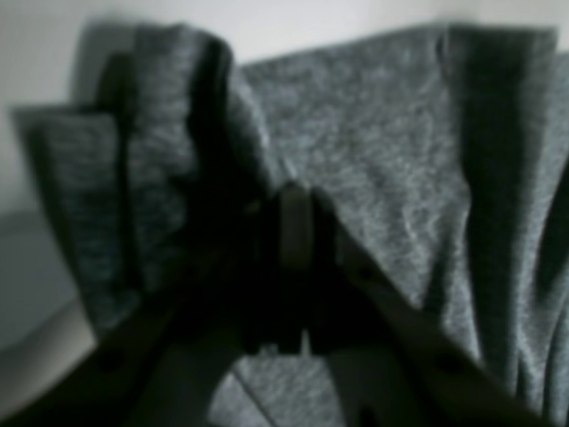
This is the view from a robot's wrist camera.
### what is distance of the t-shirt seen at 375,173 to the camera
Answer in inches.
~6.1 in

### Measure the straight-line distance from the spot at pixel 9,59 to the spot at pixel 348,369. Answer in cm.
~10.6 cm

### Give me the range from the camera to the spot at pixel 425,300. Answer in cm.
~19.2 cm

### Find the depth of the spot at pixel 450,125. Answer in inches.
~6.7 in

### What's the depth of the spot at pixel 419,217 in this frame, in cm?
~17.4 cm

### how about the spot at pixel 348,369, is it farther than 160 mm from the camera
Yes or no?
no

